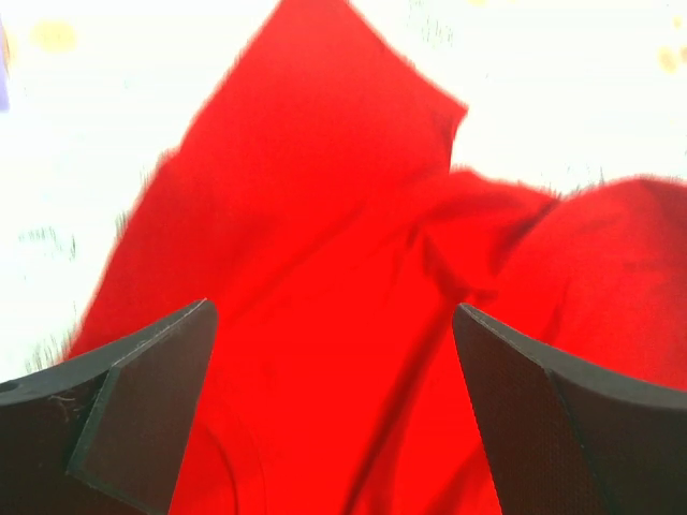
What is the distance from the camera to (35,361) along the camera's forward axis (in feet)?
0.724

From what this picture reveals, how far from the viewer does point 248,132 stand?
0.270 metres

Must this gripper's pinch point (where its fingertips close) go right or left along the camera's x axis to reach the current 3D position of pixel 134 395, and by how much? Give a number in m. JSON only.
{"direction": "left", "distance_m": 0.043}

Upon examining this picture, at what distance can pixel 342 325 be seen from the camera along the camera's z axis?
287 millimetres

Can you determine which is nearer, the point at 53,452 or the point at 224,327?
the point at 53,452

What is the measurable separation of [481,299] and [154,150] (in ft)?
0.818

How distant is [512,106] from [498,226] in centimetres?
11.1

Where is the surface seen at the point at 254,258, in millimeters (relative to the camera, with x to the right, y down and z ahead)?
(-50, -2, 265)

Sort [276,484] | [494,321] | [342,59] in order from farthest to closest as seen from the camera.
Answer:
[342,59] > [276,484] > [494,321]

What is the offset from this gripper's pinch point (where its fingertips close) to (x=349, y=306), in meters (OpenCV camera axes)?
(0.011, 0.013, 0.140)

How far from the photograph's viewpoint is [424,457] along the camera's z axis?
0.306 m

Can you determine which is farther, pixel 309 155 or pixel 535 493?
pixel 309 155

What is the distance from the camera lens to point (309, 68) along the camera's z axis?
0.290 metres

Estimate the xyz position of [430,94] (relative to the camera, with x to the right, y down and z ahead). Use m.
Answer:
(0.074, -0.129, 0.324)

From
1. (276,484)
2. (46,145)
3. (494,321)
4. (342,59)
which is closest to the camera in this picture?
(494,321)

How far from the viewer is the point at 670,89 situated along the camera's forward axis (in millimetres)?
454

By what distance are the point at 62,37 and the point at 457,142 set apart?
275 mm

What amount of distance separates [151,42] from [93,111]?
0.056m

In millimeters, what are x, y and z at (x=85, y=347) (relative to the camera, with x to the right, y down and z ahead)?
(-134, 46, 224)

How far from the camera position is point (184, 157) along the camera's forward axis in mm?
253

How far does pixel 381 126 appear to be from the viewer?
307 mm

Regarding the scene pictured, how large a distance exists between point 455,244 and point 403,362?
0.098m

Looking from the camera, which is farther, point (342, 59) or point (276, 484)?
point (342, 59)

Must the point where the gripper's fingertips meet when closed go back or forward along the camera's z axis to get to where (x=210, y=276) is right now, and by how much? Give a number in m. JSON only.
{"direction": "forward", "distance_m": 0.105}

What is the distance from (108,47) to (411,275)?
0.792 ft

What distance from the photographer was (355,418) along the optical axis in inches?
11.28

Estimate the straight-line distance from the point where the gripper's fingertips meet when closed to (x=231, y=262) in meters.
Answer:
0.127
